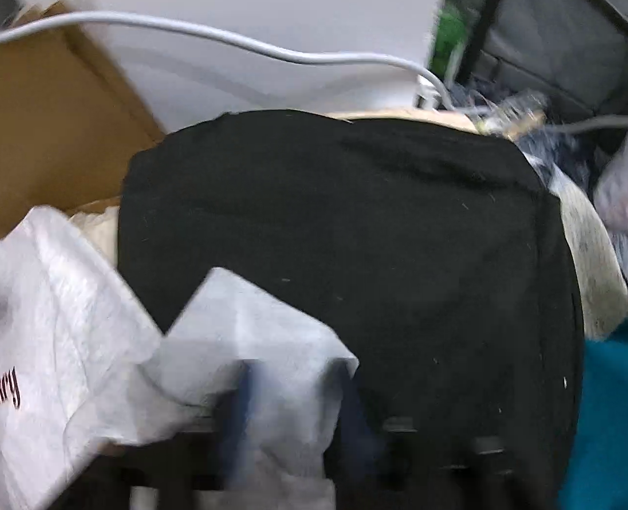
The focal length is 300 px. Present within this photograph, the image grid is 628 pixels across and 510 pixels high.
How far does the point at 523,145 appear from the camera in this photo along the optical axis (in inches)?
10.21

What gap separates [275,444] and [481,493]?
0.269 ft

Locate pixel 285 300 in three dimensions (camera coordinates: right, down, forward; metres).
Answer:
(-0.013, 0.020, 0.135)

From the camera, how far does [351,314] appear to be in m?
0.134

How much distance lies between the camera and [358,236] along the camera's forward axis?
5.59 inches

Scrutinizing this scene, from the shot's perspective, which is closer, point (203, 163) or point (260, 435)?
point (260, 435)

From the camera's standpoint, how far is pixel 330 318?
0.134m

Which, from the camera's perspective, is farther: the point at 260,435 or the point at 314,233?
the point at 314,233

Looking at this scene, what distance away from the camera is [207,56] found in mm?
143

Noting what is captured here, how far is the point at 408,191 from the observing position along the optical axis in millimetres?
144

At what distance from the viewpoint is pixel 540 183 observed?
0.472 feet

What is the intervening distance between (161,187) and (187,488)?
0.152 metres

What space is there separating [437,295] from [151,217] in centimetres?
15.5

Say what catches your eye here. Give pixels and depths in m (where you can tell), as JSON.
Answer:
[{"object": "grey cable", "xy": [195, 34]}, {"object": "black garment", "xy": [367, 249], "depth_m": 0.140}, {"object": "grey sleeve", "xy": [264, 348]}]

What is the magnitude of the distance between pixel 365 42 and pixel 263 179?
111mm

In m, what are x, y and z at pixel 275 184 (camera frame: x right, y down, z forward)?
(-0.019, -0.035, 0.149)

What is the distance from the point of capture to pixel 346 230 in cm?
14.3
